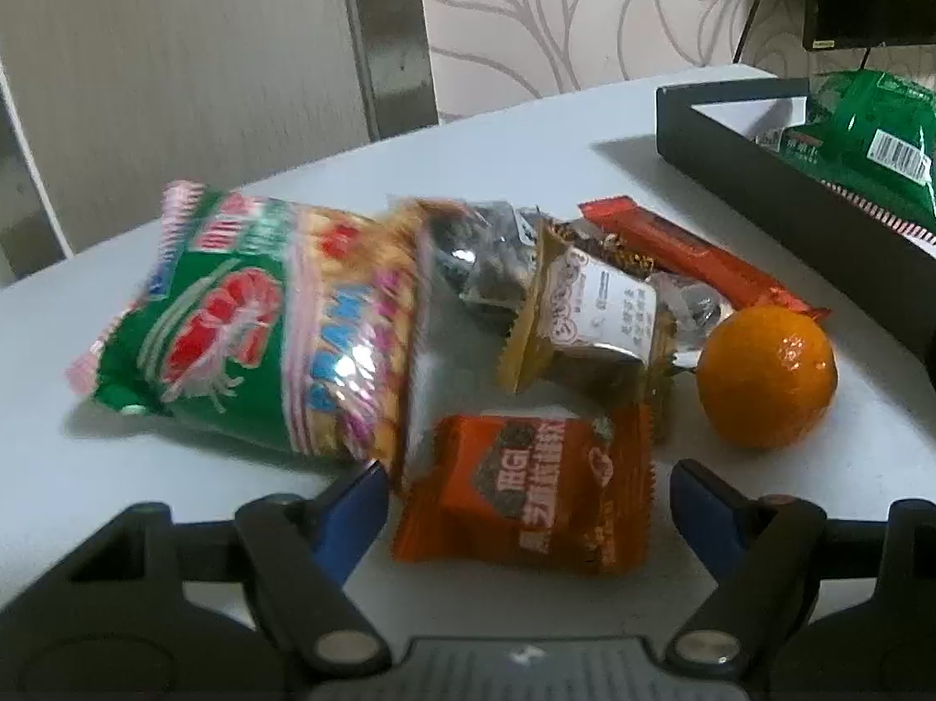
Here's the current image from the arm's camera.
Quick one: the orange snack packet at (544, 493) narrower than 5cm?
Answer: Yes.
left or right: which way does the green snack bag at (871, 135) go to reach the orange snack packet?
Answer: left
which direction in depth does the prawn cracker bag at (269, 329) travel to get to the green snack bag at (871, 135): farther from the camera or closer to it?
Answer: farther
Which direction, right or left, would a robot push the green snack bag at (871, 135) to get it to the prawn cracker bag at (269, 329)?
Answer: left
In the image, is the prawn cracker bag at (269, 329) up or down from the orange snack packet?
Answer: up
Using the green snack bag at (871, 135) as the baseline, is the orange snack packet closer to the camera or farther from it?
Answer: closer
